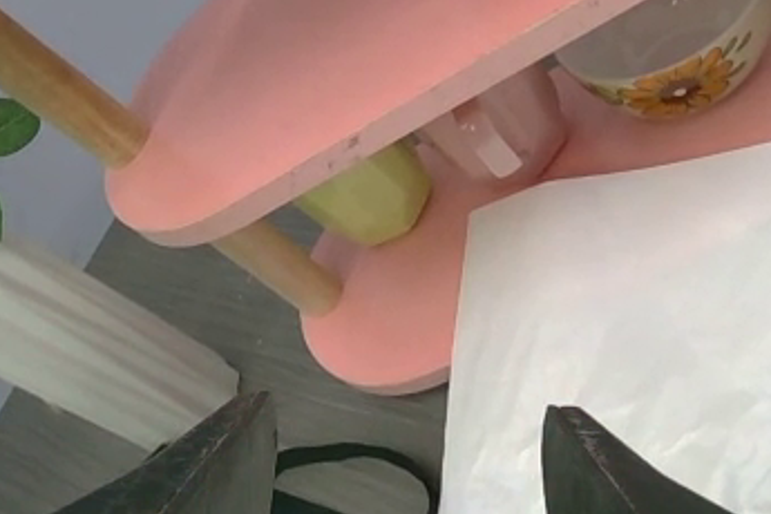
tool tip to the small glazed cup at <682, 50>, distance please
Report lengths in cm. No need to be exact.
32

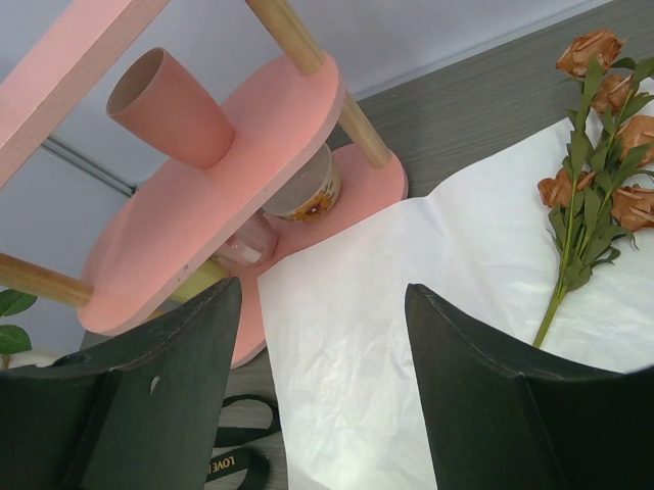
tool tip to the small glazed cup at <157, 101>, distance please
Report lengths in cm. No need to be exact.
28

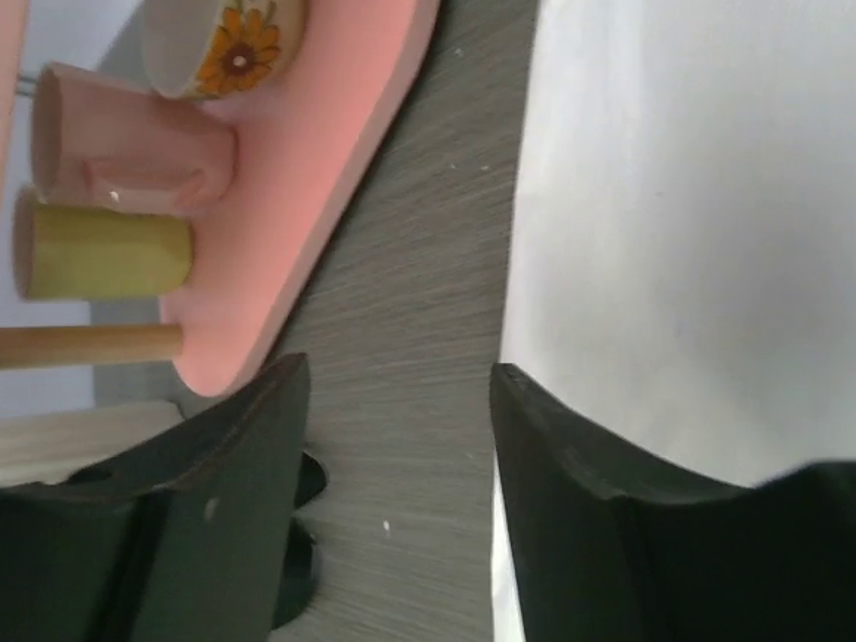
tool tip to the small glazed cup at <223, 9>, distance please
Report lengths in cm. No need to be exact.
22

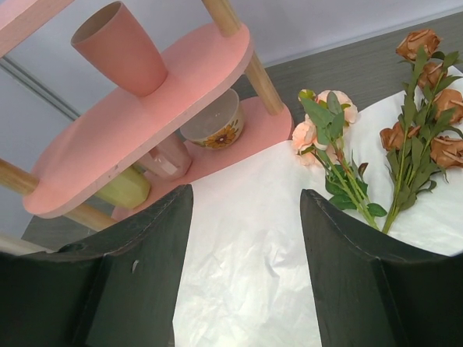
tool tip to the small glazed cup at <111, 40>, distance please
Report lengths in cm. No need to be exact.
30

